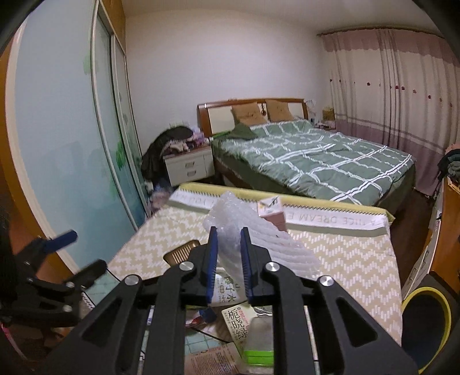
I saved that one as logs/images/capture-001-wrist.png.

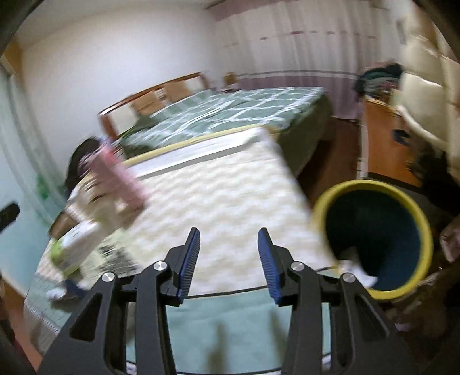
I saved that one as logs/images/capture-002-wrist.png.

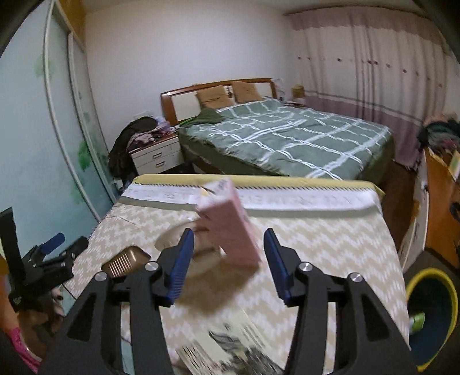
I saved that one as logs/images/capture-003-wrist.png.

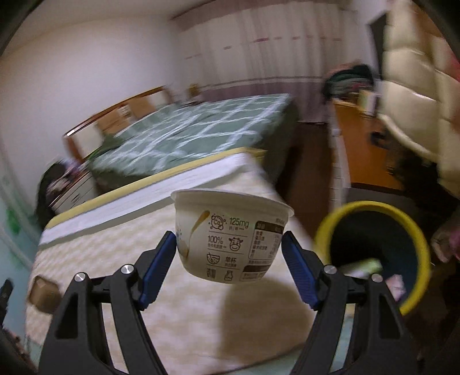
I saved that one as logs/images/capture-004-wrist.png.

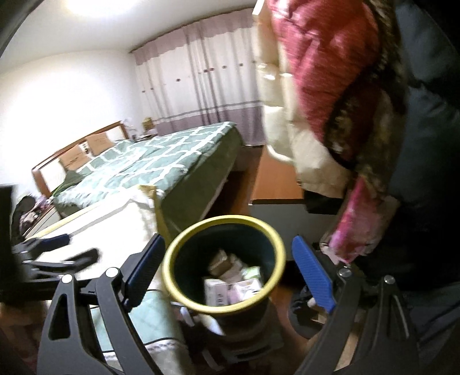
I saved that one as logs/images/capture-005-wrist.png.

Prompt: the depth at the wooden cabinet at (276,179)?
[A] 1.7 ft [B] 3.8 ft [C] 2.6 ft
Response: [C] 2.6 ft

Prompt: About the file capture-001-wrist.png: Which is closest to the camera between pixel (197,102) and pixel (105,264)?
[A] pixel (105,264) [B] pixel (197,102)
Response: [A] pixel (105,264)

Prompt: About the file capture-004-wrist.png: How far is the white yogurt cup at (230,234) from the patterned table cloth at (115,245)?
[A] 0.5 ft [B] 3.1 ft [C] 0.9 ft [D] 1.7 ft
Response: [C] 0.9 ft

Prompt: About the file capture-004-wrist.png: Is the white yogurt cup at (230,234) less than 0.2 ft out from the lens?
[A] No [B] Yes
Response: [A] No

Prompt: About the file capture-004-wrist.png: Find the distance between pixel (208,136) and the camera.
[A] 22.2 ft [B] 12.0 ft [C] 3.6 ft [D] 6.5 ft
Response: [C] 3.6 ft

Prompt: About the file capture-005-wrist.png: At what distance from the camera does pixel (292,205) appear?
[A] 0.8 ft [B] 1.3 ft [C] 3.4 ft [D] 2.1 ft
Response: [D] 2.1 ft

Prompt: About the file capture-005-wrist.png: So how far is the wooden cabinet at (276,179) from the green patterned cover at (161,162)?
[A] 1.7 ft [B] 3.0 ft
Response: [B] 3.0 ft

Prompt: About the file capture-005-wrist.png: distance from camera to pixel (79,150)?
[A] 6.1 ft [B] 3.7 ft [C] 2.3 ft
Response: [A] 6.1 ft

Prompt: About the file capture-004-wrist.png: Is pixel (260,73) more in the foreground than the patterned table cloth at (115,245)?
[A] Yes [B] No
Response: [B] No

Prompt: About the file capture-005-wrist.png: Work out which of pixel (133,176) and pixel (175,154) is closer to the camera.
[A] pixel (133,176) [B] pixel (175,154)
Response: [A] pixel (133,176)

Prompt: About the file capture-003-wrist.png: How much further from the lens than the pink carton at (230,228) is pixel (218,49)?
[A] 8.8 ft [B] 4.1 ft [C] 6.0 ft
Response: [C] 6.0 ft

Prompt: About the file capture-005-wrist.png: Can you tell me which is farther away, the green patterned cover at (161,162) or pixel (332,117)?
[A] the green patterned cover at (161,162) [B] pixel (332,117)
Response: [A] the green patterned cover at (161,162)

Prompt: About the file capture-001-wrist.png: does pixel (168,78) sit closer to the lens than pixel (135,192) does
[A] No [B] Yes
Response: [A] No

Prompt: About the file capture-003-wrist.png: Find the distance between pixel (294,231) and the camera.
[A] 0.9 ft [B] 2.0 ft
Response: [A] 0.9 ft

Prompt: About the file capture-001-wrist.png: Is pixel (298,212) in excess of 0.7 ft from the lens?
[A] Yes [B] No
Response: [A] Yes

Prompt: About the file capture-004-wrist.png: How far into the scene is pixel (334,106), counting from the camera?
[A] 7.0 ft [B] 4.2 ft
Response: [B] 4.2 ft

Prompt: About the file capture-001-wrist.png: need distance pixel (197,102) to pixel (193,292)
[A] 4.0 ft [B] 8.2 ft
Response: [B] 8.2 ft

